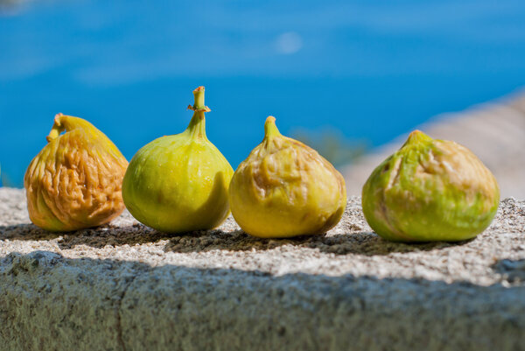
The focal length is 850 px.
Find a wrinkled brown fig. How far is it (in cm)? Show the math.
Pixel: (74, 178)
Edges: (61, 230), (89, 122)
Span in pixels = √((89 − 61)² + (230 − 122)²) = 112 px
True span ≈ 4.9 cm
Distance = focal length × true span / span in pixels = 850 × 4.9 / 112 = 37.2 cm
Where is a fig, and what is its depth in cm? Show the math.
Pixel: (178, 179)
Edges: (159, 230), (203, 87)
Span in pixels = √((203 − 159)² + (230 − 87)²) = 150 px
True span ≈ 6.1 cm
Distance = focal length × true span / span in pixels = 850 × 6.1 / 150 = 34.6 cm
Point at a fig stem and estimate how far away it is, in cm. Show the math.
Pixel: (198, 115)
Edges: (197, 136), (199, 87)
Span in pixels = √((199 − 197)² + (136 − 87)²) = 49 px
True span ≈ 2.1 cm
Distance = focal length × true span / span in pixels = 850 × 2.1 / 49 = 36.4 cm
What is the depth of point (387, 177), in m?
0.307
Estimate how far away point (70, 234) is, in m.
0.380
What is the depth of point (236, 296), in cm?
27.8
